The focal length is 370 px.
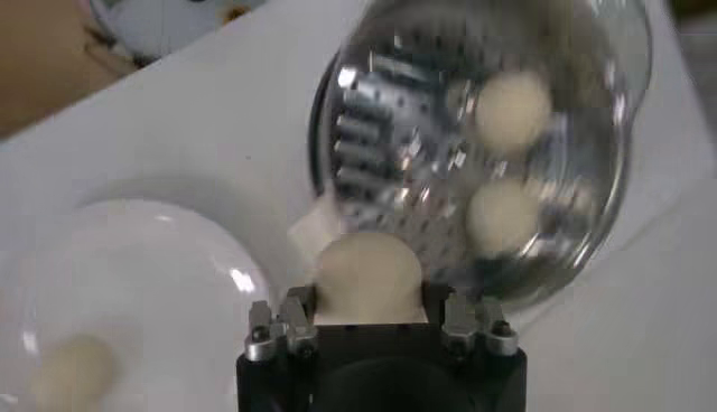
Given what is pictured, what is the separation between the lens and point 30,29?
2.979 ft

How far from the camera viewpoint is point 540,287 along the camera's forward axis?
348 millimetres

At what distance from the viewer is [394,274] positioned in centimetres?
22.9

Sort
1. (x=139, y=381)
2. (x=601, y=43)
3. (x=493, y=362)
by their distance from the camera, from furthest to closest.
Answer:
(x=139, y=381) → (x=601, y=43) → (x=493, y=362)

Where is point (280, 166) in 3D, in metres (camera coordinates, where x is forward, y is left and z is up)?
(0.481, 0.105, 0.060)

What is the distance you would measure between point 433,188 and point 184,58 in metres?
0.34

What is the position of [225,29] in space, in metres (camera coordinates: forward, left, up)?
(0.452, 0.167, 0.226)

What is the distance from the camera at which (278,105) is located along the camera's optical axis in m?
0.47

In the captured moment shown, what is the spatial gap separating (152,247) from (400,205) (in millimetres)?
302

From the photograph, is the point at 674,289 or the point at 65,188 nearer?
the point at 65,188

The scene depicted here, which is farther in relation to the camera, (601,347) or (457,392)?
(601,347)

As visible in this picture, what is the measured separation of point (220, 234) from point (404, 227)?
225mm

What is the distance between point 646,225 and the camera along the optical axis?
654mm

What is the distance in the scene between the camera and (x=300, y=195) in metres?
0.49

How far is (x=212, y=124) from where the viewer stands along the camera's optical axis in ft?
1.50

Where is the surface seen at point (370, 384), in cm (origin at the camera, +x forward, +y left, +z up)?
(13.3, -0.3, -6.2)

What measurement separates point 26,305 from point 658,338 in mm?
964

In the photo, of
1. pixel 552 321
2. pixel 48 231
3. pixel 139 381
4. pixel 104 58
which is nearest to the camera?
pixel 48 231

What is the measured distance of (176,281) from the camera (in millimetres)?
452

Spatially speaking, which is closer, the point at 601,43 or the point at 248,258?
the point at 601,43

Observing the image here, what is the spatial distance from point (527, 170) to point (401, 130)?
0.15 metres

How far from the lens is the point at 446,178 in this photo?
1.249ft

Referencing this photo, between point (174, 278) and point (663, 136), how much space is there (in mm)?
827
